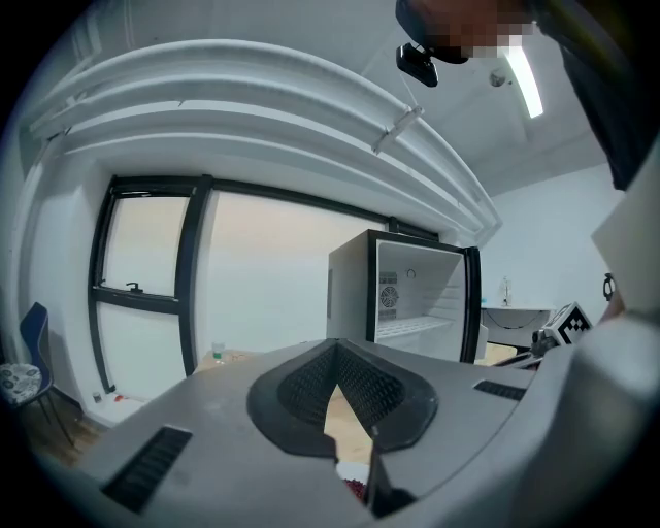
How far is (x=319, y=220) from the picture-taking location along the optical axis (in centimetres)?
123.3

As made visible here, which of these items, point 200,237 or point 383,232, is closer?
point 383,232

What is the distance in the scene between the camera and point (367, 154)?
3.227 ft

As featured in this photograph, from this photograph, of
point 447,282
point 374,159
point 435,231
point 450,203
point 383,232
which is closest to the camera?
point 383,232

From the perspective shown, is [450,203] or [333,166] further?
[450,203]

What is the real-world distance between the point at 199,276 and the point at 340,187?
1157 millimetres

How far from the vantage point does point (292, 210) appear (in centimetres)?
114.9

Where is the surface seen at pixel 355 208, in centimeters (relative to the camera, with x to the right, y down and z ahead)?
(20.4, -49.3, 135.4)

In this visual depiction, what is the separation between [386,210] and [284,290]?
1.15 meters

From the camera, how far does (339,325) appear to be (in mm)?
470

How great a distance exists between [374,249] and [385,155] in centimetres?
107.3

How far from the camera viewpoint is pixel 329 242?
124.7 cm

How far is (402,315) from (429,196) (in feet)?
4.63

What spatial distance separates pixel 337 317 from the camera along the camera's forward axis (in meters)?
0.50

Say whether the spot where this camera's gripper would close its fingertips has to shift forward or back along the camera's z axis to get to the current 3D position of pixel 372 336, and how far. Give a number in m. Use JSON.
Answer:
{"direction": "forward", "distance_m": 0.206}

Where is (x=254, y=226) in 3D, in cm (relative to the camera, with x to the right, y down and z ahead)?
(-55.5, -26.3, 102.2)

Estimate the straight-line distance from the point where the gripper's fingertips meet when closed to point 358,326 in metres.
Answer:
0.27

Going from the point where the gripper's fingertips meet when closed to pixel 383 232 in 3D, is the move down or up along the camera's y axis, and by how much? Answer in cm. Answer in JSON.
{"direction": "up", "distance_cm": 12.6}

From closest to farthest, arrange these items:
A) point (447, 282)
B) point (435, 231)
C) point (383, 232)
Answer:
point (383, 232), point (447, 282), point (435, 231)

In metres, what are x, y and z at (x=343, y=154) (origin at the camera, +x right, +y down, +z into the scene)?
(0.082, -0.792, 0.992)

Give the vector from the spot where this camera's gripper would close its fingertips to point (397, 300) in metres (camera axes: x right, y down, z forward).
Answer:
(0.251, 0.096, 0.477)

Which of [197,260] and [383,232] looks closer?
[383,232]

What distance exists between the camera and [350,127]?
0.74 metres

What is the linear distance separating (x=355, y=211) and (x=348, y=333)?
116.3 cm

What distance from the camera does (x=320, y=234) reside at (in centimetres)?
122.3

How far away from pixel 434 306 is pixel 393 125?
1.00 m

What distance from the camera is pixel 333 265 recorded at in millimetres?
585
